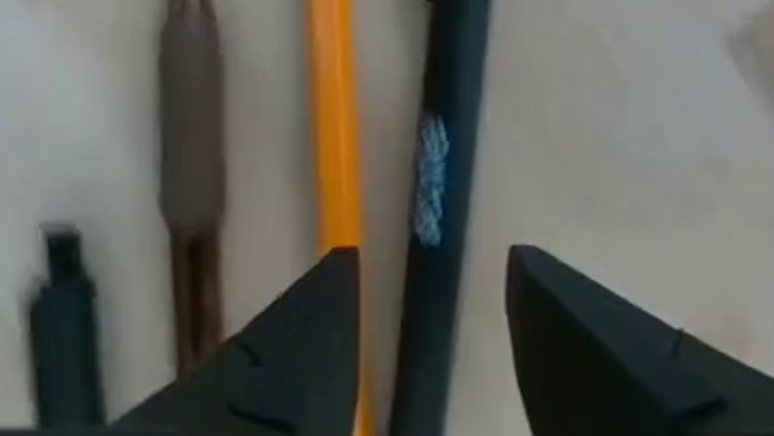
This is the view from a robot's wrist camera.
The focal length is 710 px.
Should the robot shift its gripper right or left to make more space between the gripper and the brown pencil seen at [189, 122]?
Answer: right
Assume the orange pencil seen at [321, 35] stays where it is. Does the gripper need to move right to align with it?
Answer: Nope.
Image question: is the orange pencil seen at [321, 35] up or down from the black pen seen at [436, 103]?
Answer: up
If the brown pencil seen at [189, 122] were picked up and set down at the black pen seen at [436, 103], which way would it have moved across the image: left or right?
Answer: right
